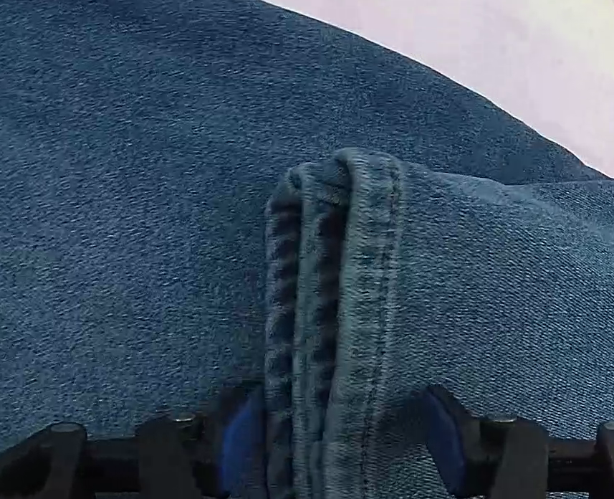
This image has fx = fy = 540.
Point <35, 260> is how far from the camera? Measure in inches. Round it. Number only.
6
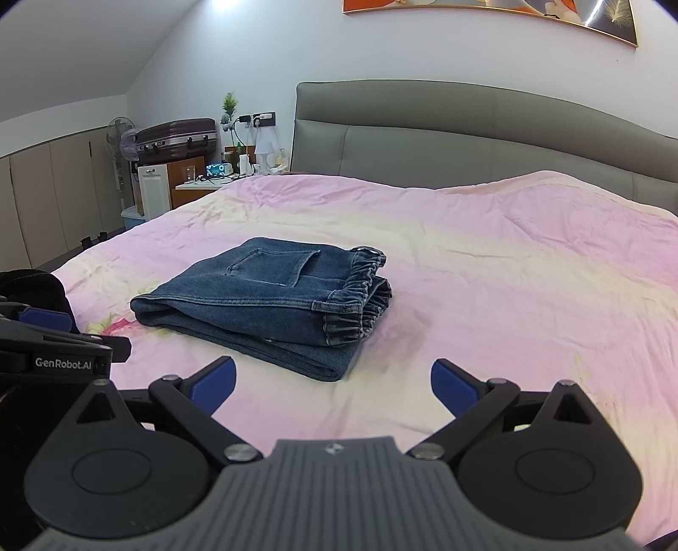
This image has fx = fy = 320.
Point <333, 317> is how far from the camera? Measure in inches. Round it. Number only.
13
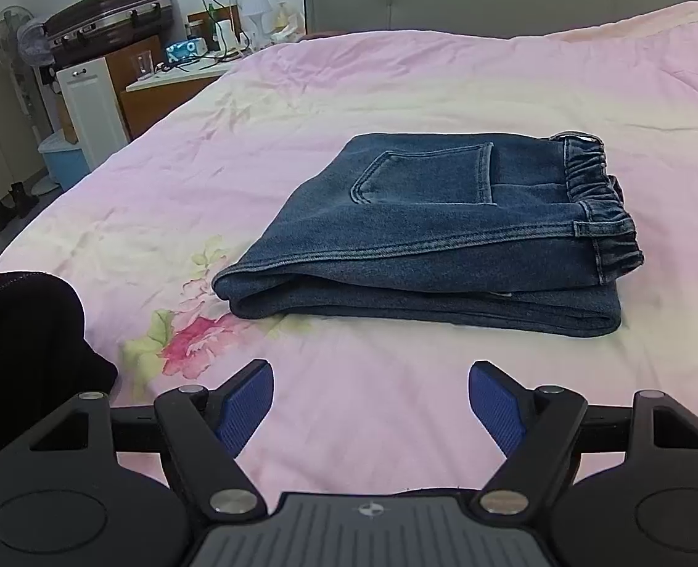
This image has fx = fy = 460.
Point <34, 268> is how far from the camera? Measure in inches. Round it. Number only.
20
